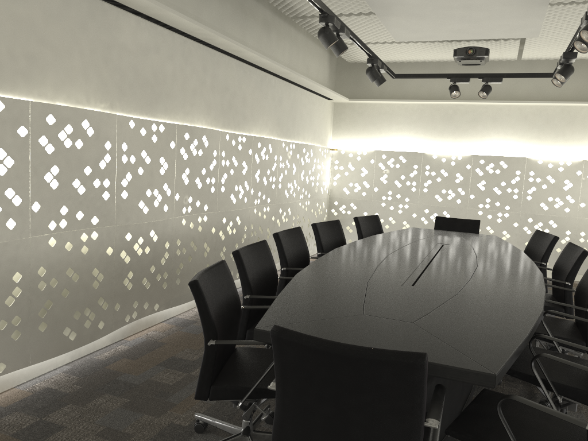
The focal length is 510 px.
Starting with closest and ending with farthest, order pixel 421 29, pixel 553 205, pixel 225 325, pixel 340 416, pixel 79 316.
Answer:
pixel 340 416
pixel 225 325
pixel 79 316
pixel 421 29
pixel 553 205

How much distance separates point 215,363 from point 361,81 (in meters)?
5.54

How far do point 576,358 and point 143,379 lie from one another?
2.14 m

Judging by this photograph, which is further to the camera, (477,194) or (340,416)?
(477,194)

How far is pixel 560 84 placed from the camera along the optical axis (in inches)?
152

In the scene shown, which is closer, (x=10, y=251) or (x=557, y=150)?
(x=10, y=251)

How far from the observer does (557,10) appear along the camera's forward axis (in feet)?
13.0

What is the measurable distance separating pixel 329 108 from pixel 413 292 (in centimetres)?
483

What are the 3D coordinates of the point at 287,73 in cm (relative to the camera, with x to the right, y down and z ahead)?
(-6, -138, 479)

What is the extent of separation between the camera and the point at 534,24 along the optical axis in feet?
10.6

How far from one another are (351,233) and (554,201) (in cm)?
246

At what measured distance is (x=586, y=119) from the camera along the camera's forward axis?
582cm

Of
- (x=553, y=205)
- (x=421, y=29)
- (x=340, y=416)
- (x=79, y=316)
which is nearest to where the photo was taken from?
(x=340, y=416)

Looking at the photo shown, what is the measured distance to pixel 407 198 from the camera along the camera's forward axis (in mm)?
6509

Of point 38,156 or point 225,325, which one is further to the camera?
point 38,156

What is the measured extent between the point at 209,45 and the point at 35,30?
152 cm

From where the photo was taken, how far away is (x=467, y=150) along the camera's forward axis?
632 cm

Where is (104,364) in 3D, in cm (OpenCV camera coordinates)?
(-107, 81, 287)

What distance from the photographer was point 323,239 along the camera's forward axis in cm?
382

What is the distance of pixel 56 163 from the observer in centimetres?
258

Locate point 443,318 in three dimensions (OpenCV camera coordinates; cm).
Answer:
(55, 36, 188)

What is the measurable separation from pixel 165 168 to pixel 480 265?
7.07 ft

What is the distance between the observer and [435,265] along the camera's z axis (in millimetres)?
2939
